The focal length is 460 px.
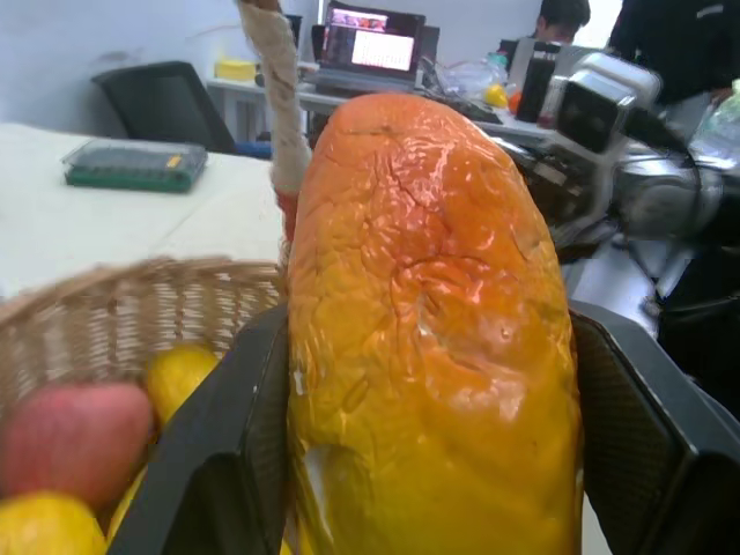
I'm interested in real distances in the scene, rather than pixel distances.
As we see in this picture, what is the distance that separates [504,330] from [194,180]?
604 mm

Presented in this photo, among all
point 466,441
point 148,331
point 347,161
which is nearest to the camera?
point 466,441

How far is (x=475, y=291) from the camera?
69mm

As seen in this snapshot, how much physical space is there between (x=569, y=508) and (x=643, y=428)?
0.015 metres

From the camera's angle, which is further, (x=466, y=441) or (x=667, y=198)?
(x=667, y=198)

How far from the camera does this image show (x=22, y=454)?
0.590 ft

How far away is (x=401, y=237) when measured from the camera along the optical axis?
73 mm

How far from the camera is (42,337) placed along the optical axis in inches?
8.06

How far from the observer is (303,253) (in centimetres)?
7.9

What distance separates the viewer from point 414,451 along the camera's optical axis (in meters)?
0.060

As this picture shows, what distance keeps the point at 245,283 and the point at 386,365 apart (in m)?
0.205

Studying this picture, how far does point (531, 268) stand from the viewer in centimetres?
7.4

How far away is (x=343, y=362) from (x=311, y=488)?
0.72 inches

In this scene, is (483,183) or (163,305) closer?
(483,183)

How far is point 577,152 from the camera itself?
0.265 metres

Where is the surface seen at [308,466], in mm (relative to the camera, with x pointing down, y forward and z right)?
(27, 65, -9)

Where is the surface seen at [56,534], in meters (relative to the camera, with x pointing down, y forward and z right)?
(0.089, 0.156, -0.109)

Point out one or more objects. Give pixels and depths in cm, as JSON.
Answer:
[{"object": "fruit", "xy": [429, 325], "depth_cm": 6.7}]
